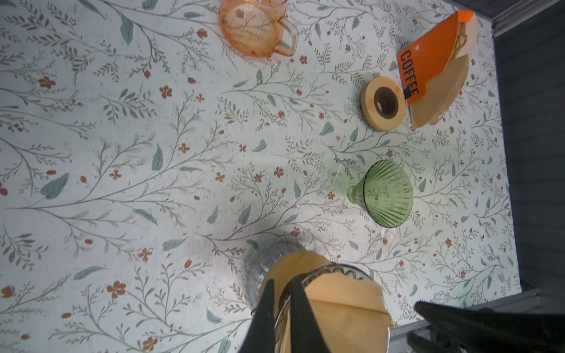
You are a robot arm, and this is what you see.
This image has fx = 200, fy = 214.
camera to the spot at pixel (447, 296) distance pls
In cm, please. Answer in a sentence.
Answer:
The camera is separated from the spot at pixel (447, 296) by 42.4 cm.
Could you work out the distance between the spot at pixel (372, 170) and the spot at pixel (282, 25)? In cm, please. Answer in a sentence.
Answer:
Taking depth into account, the spot at pixel (372, 170) and the spot at pixel (282, 25) are 28.4 cm apart.
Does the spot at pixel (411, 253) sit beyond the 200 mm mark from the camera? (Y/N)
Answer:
Y
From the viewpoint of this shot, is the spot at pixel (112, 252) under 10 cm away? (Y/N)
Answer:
N
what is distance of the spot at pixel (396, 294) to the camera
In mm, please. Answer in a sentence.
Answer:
The range from the camera to the spot at pixel (396, 294) is 383 mm.
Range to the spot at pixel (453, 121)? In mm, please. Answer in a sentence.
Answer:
From the lens, the spot at pixel (453, 121) is about 483 mm away.
